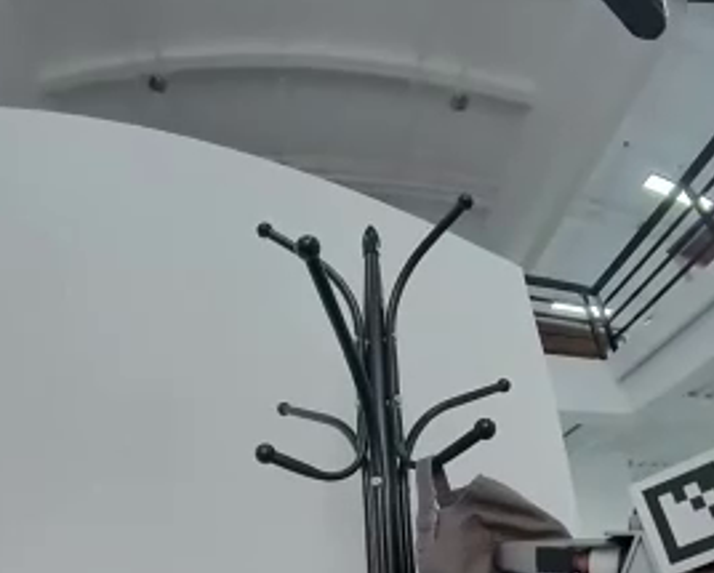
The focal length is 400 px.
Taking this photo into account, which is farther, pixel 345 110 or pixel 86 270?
pixel 345 110

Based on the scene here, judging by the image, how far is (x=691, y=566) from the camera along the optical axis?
145mm

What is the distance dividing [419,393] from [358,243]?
44.0 centimetres

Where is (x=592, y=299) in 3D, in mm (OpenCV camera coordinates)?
(1962, 4, 3161)

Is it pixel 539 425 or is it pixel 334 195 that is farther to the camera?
pixel 334 195

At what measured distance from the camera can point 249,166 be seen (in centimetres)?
125.5

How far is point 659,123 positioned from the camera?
3893 mm

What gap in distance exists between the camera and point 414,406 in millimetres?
745

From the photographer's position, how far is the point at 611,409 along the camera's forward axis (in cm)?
241.2

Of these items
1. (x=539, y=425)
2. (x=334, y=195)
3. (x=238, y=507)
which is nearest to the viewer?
(x=238, y=507)

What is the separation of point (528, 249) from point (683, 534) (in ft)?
15.515

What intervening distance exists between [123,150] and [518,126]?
420.4 cm

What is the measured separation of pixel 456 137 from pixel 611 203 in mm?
2067

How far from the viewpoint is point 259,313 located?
87.1 cm

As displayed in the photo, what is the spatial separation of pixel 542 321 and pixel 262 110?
367.7cm

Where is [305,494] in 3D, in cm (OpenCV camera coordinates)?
(-9.4, 34.0, 61.0)

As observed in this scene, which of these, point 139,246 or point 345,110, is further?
point 345,110

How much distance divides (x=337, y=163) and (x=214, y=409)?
465.3 cm

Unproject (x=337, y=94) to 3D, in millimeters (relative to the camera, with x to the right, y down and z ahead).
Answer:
(-223, -2048, 4466)

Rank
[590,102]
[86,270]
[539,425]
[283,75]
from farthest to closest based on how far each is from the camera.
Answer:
[283,75], [590,102], [86,270], [539,425]

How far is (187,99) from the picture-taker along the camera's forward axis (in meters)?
4.510

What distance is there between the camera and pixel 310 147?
493.6 cm

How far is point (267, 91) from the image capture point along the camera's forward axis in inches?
176.96
